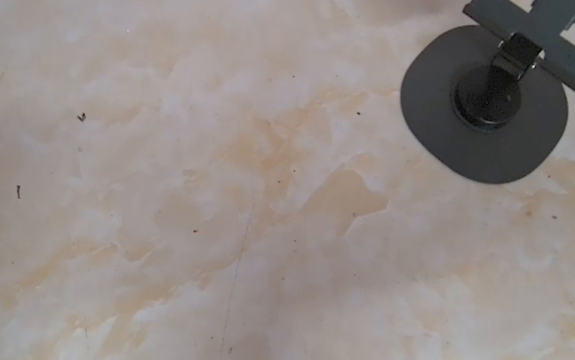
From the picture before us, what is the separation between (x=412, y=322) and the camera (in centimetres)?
23.1

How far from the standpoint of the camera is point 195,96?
26.9 cm

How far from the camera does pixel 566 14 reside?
21.1 cm

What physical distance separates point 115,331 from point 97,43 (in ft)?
0.486

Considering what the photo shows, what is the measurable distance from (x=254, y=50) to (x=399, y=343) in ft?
0.534

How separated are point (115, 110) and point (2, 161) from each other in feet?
0.205

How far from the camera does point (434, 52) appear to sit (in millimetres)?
284

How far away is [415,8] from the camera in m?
0.295

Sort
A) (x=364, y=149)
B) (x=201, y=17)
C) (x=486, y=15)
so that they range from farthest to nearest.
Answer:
1. (x=201, y=17)
2. (x=364, y=149)
3. (x=486, y=15)

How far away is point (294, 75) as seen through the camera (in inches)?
10.86

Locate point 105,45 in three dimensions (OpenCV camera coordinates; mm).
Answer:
(-100, -68, 277)

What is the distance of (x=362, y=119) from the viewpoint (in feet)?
0.880

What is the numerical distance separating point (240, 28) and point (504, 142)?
15.2 centimetres

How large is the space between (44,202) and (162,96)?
0.261ft

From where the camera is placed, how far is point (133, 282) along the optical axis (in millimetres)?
231

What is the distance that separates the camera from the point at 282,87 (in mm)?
273

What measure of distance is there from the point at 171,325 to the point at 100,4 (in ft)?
0.571

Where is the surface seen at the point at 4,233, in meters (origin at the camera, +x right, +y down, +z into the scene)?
(-0.141, 0.025, 0.237)

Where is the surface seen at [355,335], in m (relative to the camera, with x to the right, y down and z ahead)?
(0.032, 0.069, 0.228)

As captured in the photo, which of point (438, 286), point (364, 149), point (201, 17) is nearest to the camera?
point (438, 286)

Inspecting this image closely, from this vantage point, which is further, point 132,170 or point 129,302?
point 132,170

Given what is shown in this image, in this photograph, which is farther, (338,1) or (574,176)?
(338,1)

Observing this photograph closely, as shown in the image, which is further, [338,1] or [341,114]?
[338,1]
